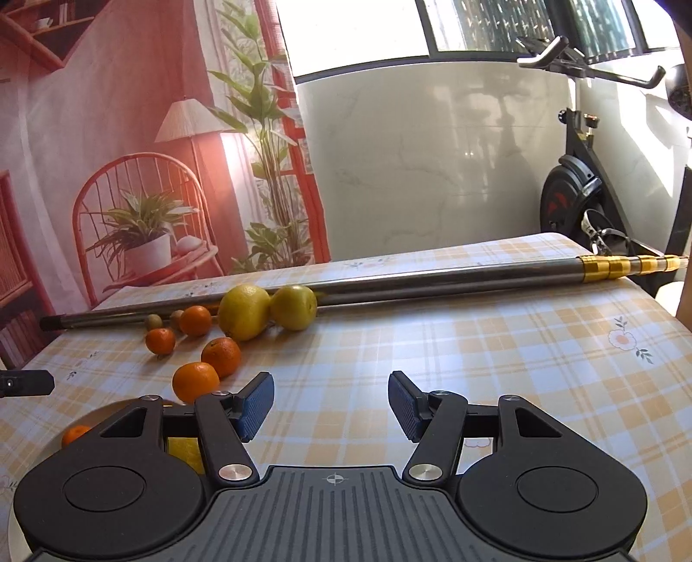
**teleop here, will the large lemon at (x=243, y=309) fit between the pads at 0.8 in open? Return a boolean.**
false

